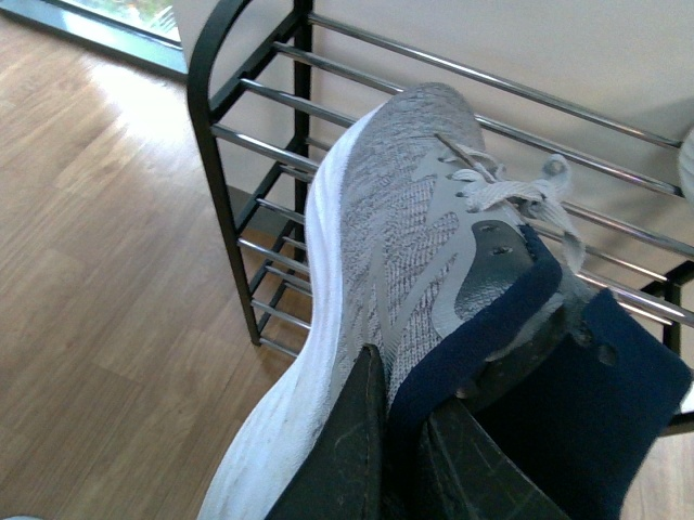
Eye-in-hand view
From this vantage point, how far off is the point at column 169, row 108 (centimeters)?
approx. 96.2cm
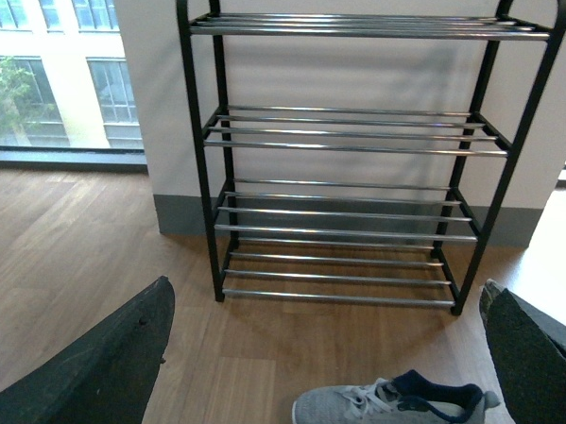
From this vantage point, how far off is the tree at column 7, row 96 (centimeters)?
approx. 150.3cm
